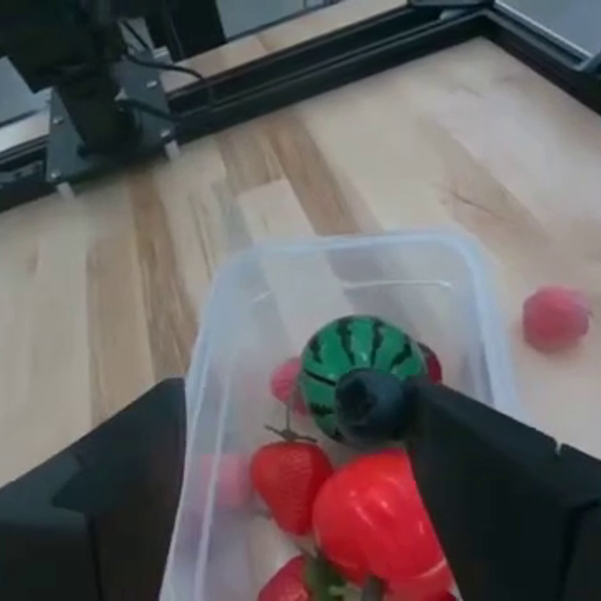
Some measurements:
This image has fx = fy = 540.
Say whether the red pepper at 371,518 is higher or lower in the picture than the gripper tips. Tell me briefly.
The red pepper at 371,518 is lower in the picture.
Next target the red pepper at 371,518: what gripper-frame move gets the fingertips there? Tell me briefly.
Looks like 3.8 cm right, 9.2 cm down and 6.7 cm forward.
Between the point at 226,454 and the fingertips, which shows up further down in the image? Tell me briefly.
The point at 226,454 is further down in the image.
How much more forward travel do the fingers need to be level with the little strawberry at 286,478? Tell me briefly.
Close to 10.3 cm.
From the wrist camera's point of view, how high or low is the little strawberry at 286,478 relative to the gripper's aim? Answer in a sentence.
Shift 10.2 cm down to line up.
